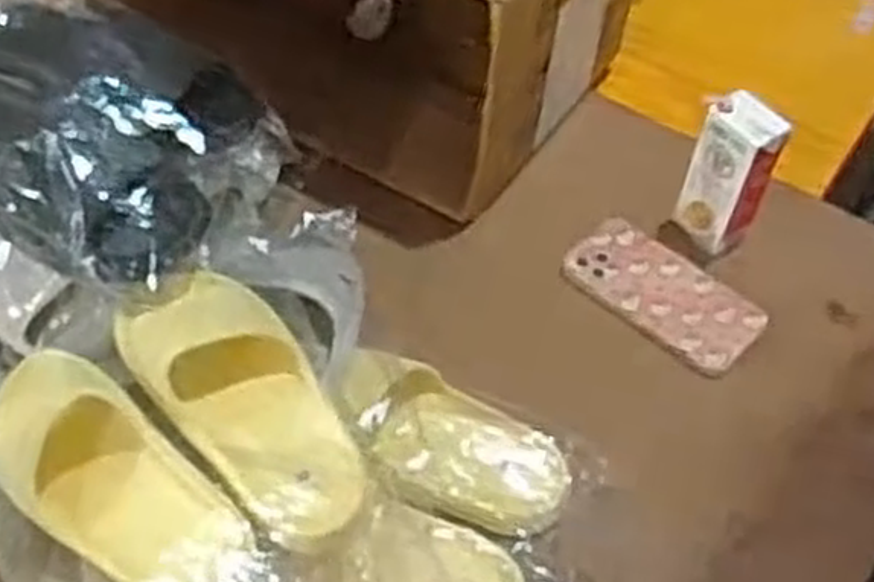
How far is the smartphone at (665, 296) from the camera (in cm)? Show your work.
Edges: (582, 239), (746, 351)
Actual size across the view ≈ 16.4 cm
Size in the image = √((746 − 582)² + (351 − 239)²) = 199 px
Focal length ≈ 1140 px
Depth = focal length × actual size / size in the image = 1140 × 16.4 / 199 = 93.9 cm
